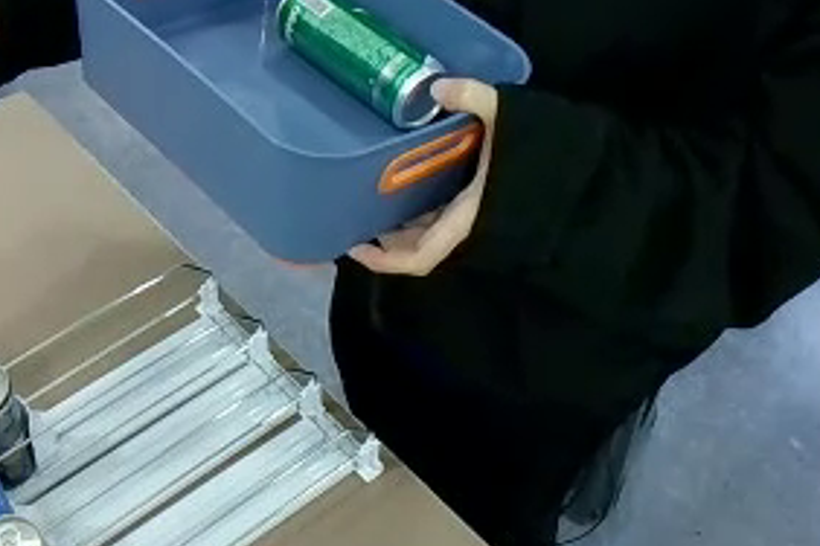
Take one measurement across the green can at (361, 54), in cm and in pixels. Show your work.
Physical span: about 5.1 cm
Endpoints: (341, 83), (384, 24)
Span in the image = sqrt((384 - 341)^2 + (83 - 24)^2) = 73 px
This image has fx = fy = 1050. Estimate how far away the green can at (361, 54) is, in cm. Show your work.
Depth = focal length * physical span / span in the image = 1050 * 5.1 / 73 = 73.4 cm
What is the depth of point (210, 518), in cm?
82.7
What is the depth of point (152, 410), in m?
0.880
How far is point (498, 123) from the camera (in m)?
0.601
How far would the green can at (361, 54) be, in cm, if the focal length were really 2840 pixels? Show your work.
Depth = focal length * physical span / span in the image = 2840 * 5.1 / 73 = 198.4 cm
